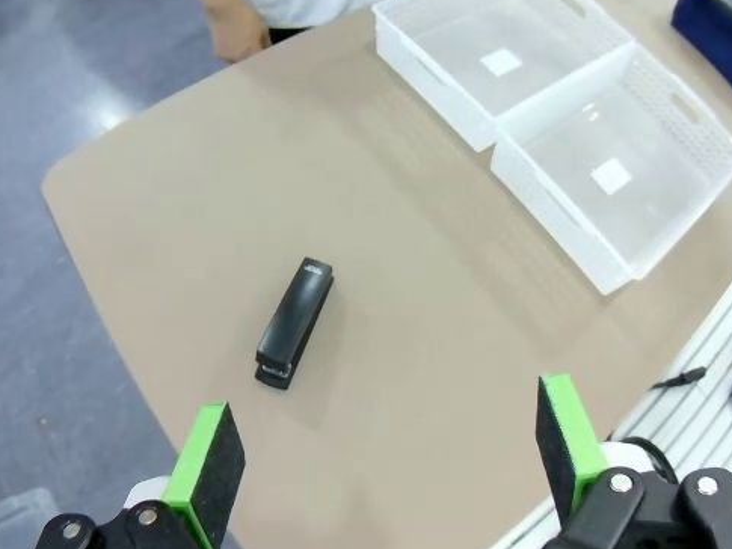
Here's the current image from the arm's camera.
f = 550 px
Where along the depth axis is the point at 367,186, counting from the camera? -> 22.9 inches
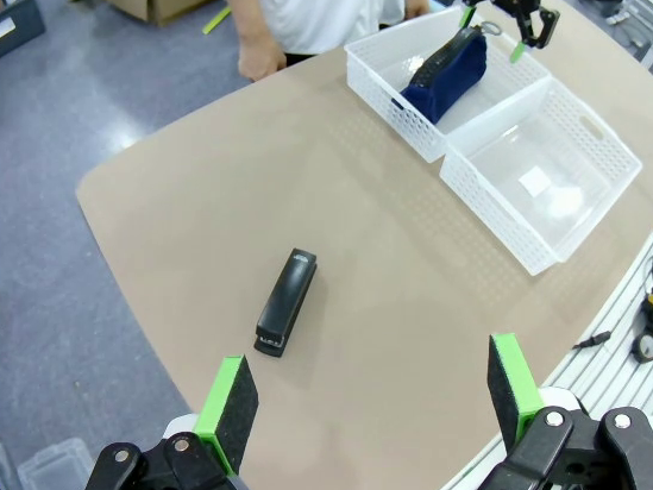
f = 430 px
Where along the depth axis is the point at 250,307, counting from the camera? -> 19.3 inches
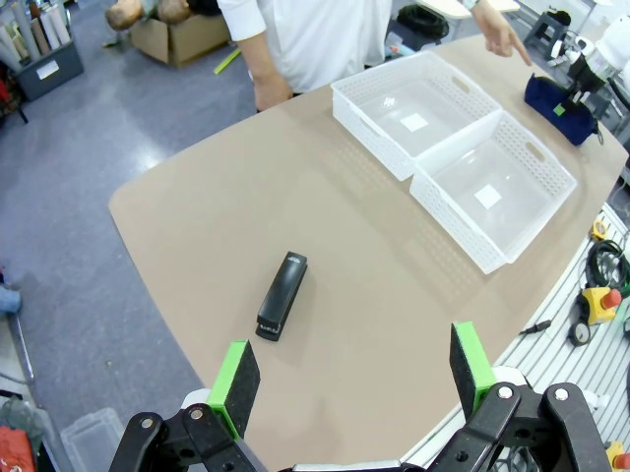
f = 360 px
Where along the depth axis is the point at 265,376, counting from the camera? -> 17.4 inches
